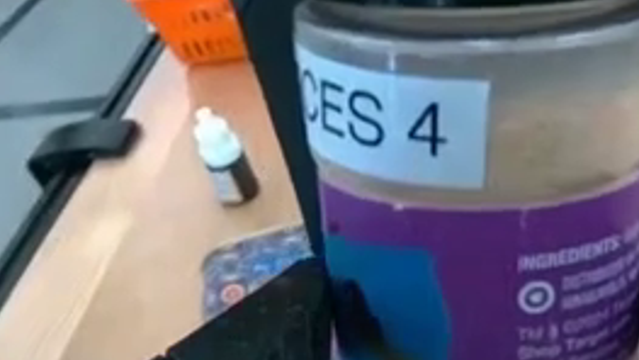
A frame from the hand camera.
The range from the camera to the point at (81, 263) is 37.5 cm.
Of the point at (448, 76) and the point at (27, 47), the camera is closer to the point at (448, 76).
In the comparison between the point at (577, 147) and the point at (52, 256), the closer to the camera is the point at (577, 147).
The point at (266, 49) and the point at (577, 147) are 4.6 cm apart.
The range from the camera to the point at (266, 49) is 10.8 cm.
